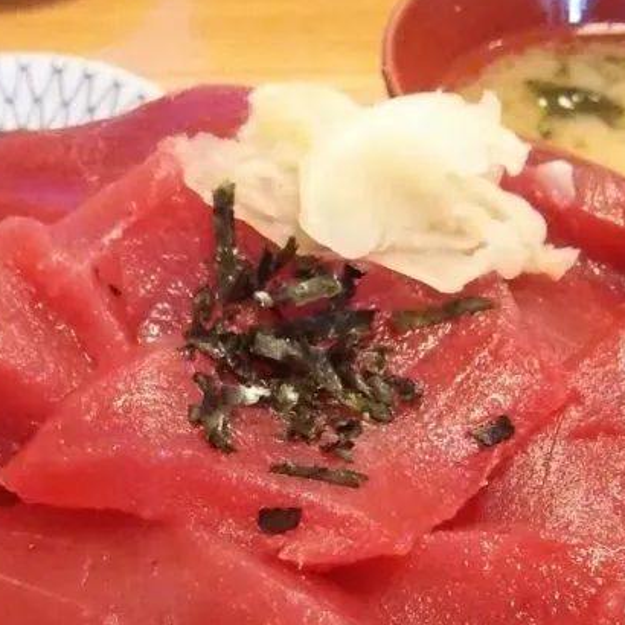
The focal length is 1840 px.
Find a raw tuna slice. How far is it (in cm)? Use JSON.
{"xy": [233, 488], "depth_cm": 26.6}
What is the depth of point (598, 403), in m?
0.286
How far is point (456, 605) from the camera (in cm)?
26.3
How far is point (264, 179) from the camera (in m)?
0.295
